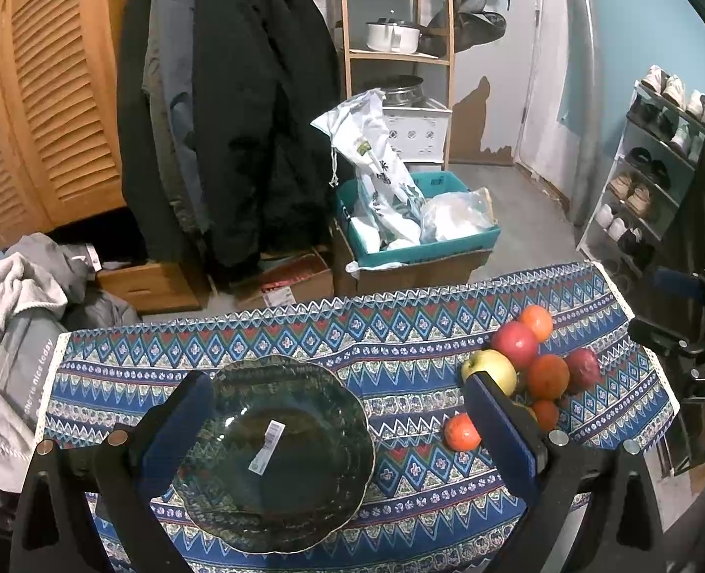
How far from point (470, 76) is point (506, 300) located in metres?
1.48

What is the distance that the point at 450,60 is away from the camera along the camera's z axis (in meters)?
0.62

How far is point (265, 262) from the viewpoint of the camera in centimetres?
88.6

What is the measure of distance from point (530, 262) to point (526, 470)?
127.8 centimetres

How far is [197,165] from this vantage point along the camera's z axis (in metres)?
0.47

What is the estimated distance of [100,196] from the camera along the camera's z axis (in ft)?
1.75

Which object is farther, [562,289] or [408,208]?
[408,208]

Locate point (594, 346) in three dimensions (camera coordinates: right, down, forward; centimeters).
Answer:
(44.6, 10.9, 41.9)

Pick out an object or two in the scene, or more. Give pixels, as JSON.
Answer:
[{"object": "glass bowl", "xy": [274, 453]}]

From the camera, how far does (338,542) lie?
0.803 feet

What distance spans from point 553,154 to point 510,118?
34.5 centimetres

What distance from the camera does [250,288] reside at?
2.724 ft

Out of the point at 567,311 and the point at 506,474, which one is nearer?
the point at 506,474

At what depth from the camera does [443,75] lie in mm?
921

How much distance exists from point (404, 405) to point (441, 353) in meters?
0.11

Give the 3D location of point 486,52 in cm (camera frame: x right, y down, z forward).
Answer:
(75.9, -127.5, 117.8)

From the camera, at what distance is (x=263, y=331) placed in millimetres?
430

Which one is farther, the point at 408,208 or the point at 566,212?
the point at 566,212
